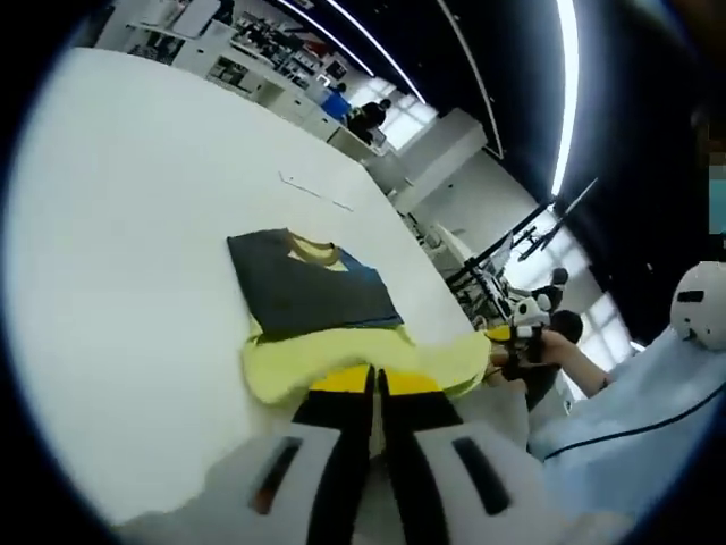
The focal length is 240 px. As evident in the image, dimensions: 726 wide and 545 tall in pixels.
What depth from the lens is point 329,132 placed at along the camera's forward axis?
2.304m

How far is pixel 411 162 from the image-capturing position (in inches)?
168.59

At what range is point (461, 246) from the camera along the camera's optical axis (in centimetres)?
278.0

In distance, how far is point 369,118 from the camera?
336.0 centimetres

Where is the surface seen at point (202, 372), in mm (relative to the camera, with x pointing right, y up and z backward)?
(-162, -100, -167)

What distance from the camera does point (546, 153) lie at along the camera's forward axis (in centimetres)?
280.2

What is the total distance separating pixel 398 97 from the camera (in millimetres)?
5194

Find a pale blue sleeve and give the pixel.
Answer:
(636, 409)

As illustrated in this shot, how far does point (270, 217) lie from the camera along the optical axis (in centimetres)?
40.6

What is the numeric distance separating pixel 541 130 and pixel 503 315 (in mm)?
3332

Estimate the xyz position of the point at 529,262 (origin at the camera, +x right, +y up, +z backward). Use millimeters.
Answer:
(3066, 91, -3993)

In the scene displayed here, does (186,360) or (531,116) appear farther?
(531,116)

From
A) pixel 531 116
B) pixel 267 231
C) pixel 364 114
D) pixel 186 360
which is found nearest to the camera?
pixel 186 360

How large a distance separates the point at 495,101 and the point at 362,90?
413.8 centimetres

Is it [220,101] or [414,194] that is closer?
[220,101]

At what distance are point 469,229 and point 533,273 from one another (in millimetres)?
1637

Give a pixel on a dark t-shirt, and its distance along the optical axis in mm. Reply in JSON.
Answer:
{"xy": [365, 268], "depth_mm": 534}

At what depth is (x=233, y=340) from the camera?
21.8 cm

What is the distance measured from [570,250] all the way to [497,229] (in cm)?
166.9
